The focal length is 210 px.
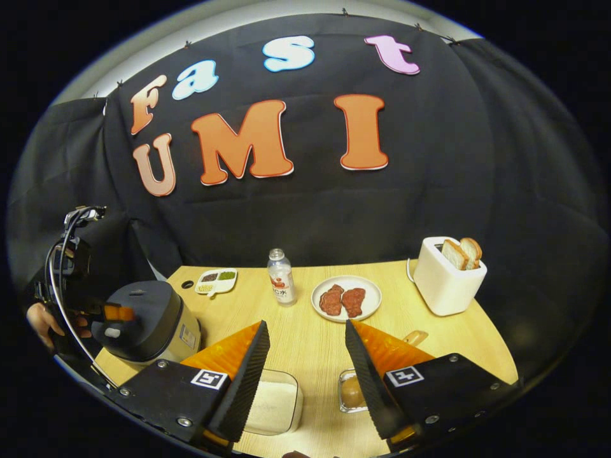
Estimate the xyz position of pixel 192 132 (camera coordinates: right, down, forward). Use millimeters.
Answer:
(-406, -398, 576)

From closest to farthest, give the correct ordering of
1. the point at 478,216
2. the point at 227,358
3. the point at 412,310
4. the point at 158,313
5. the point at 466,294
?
the point at 227,358
the point at 158,313
the point at 466,294
the point at 412,310
the point at 478,216

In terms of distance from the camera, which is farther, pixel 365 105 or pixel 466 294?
pixel 365 105

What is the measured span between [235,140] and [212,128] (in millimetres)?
108

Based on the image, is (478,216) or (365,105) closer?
(365,105)

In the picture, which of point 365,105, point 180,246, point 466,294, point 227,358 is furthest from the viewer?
point 180,246

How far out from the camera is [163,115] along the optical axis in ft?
1.690

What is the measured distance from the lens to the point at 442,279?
0.387 metres

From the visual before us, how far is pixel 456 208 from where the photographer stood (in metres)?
0.621

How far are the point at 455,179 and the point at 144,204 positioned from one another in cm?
126.8

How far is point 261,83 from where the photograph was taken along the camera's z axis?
19.88 inches

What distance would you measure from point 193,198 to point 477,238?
46.87 inches

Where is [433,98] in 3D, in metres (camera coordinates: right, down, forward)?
(0.453, -0.527, 0.467)

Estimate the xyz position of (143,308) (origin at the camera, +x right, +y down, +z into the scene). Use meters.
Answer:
(-0.323, 0.178, 0.278)

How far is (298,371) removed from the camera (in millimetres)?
327

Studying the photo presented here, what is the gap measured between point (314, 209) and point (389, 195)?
0.266 metres

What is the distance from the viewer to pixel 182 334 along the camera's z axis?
0.298 m

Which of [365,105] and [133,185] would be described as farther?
[133,185]

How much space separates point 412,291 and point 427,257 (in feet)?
0.430

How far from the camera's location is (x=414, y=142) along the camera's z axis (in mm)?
553

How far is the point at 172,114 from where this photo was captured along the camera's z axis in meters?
0.522

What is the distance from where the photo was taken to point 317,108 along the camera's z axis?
0.540 meters

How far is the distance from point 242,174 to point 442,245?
0.673 m
